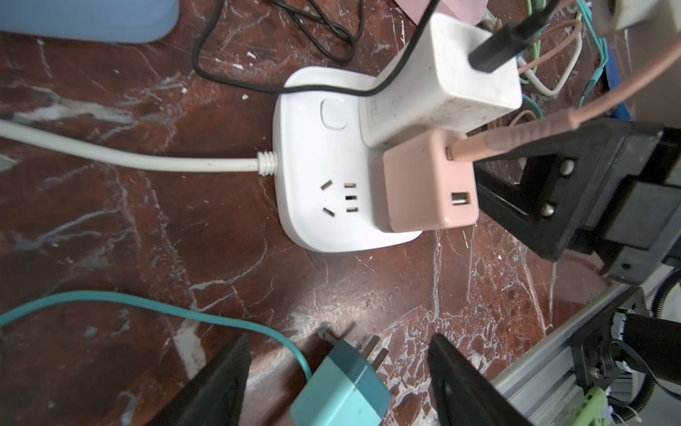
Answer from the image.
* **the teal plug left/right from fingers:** Right by 0.4 cm.
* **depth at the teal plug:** 12.1 cm.
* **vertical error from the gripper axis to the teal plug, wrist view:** Down by 4.5 cm.
